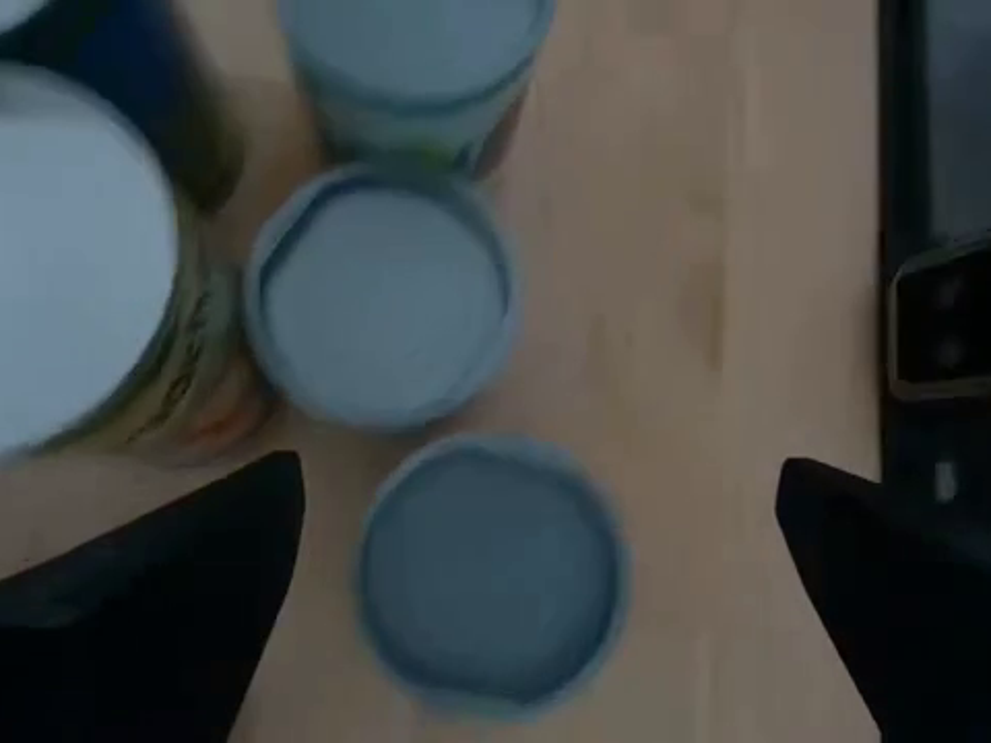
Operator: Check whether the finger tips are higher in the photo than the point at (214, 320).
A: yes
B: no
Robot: B
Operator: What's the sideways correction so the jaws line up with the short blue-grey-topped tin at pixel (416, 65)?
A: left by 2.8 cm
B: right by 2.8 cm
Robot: A
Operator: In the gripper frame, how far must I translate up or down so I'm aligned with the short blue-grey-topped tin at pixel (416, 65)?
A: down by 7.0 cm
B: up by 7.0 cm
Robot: B
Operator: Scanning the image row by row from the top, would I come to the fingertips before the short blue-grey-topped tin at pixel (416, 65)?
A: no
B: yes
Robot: A
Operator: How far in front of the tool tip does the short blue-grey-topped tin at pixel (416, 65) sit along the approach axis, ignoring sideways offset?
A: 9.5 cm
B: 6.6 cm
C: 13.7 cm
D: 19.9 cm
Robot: B
